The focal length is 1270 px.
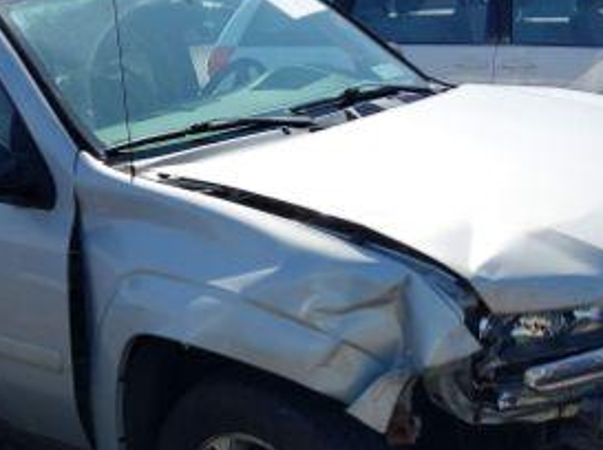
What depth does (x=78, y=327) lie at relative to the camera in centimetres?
356

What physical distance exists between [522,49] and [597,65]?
1.53 ft

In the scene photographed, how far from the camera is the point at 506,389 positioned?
2.93m

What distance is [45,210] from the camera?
3.62m

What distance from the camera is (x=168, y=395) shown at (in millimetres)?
3555

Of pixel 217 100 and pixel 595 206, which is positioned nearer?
pixel 595 206

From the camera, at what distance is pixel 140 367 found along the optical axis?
350 centimetres

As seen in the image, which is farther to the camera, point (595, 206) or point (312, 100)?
point (312, 100)

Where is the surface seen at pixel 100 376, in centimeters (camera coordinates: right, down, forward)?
(-57, 43, 355)

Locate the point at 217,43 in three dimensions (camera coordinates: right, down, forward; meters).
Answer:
(-0.29, -0.61, 4.32)

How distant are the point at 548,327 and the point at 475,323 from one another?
0.19 m

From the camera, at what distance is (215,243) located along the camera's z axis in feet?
10.6

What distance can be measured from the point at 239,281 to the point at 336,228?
0.89 feet

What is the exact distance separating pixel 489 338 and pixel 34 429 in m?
1.64

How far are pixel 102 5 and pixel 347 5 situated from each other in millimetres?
4295

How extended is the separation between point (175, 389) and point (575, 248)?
46.9 inches

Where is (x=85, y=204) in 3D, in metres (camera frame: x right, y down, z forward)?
(-0.61, -0.06, 3.54)

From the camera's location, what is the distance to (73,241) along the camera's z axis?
3.54 metres

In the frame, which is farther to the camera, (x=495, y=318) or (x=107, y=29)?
(x=107, y=29)

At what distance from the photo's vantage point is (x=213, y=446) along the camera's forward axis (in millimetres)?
3351

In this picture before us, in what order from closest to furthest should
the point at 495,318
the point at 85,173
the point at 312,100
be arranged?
the point at 495,318 → the point at 85,173 → the point at 312,100

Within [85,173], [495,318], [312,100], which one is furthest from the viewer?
[312,100]

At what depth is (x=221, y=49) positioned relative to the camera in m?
4.31
